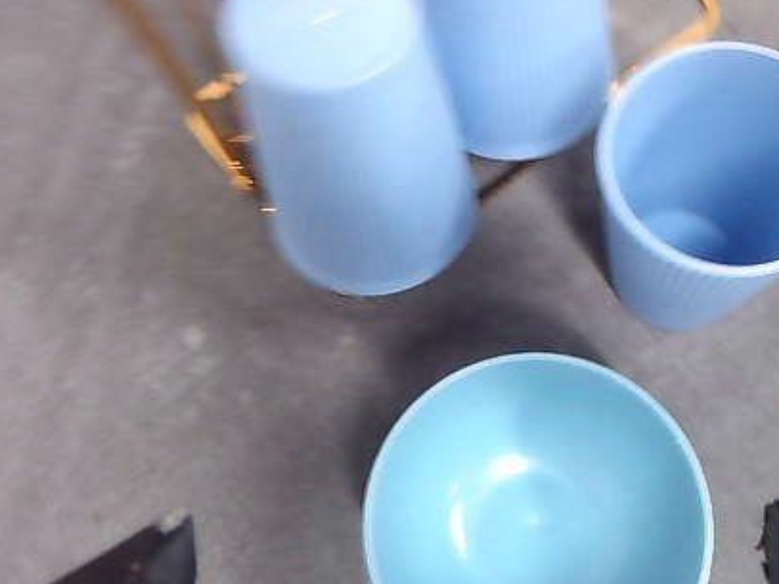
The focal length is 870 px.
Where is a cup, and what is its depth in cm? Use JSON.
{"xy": [349, 112], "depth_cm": 25.9}
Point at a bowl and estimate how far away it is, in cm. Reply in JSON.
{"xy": [540, 519], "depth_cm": 35.0}
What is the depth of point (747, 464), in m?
0.360
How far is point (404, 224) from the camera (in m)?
0.311
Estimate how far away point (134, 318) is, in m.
0.393
